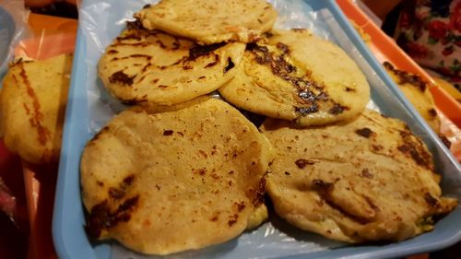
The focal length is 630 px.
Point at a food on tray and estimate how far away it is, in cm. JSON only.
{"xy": [355, 180], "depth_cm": 41.1}
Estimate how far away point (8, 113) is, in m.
0.473
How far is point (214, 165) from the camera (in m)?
0.416
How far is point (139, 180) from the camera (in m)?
0.408
